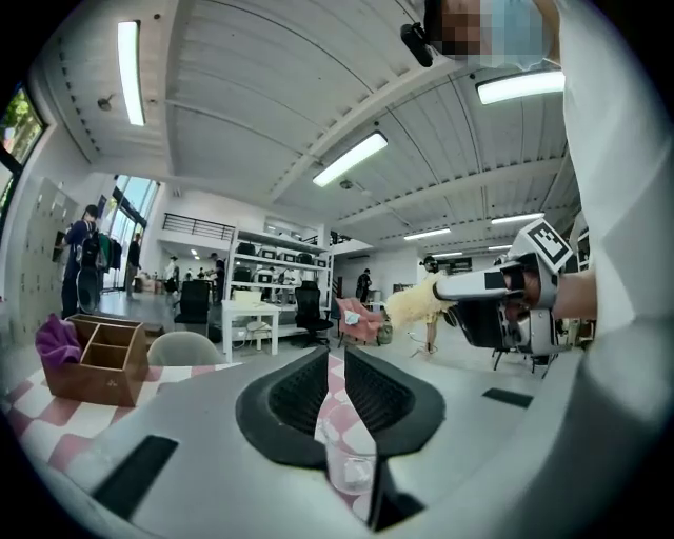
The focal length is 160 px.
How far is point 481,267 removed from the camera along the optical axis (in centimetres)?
485.8

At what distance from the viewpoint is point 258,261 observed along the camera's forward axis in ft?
8.092

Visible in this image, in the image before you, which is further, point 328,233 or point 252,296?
point 328,233

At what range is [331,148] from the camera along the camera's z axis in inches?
74.56

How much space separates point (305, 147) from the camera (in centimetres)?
187.8

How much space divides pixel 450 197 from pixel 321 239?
3.000m

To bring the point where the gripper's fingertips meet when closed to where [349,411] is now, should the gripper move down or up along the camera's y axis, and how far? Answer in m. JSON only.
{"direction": "down", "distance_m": 0.213}

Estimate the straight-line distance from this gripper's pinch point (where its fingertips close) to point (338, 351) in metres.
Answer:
2.686

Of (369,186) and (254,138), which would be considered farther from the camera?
(369,186)

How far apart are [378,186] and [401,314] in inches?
121.34

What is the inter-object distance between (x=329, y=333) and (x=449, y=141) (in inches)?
153.28

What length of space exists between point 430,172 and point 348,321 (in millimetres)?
2754

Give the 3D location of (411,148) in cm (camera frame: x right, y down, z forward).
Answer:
(99.8, -164.9, 175.4)

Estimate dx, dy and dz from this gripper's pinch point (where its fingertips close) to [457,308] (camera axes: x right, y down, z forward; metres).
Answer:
(0.145, -0.002, 0.063)

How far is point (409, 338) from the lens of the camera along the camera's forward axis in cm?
315.0

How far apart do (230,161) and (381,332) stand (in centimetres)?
395.9

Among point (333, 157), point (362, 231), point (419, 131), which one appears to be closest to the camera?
point (419, 131)

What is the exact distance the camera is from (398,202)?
297.3 centimetres

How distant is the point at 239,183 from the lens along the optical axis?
2.564 meters

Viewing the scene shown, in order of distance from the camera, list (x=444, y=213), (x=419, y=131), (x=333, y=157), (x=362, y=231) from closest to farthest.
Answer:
(x=419, y=131) < (x=333, y=157) < (x=444, y=213) < (x=362, y=231)

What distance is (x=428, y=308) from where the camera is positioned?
0.166 meters

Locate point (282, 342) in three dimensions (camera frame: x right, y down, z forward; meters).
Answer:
(-0.961, 1.278, 2.533)

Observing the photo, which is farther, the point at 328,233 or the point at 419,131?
the point at 328,233

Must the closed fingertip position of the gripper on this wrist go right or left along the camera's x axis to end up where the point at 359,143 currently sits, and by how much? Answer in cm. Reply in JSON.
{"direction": "right", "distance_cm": 22.2}

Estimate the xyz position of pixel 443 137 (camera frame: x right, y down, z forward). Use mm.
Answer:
(1335, -1672, 1437)

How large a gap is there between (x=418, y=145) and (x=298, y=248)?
2.810 m

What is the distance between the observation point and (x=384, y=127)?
4.892 feet
